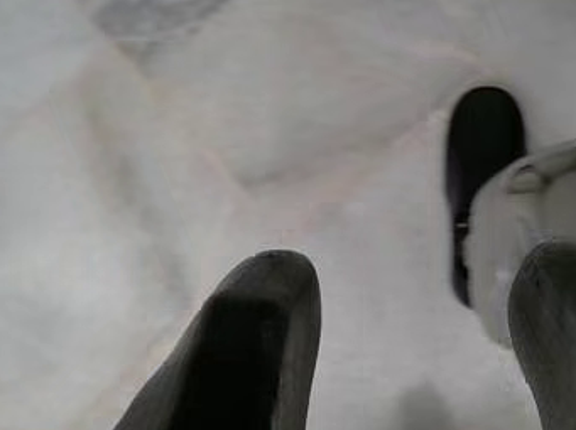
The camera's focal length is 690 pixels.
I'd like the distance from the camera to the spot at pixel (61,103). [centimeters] 70.1 centimetres
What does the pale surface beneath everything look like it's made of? It looks like polished marble or a similar veined stone.
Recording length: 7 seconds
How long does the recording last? 7 seconds
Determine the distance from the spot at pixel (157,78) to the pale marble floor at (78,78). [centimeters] 8.2 centimetres
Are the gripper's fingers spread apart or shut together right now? The gripper is open, with its two fingers spread apart.
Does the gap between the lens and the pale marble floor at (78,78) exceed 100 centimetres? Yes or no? no
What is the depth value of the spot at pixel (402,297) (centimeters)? 63.7 centimetres
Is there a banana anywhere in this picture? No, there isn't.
